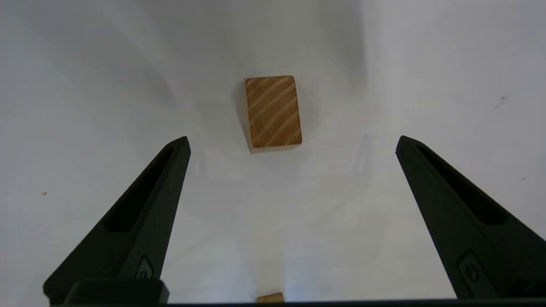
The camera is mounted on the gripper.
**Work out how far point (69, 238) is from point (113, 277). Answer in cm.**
about 17.4 cm

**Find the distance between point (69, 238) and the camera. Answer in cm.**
about 19.2 cm

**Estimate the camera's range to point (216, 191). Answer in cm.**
about 18.6 cm

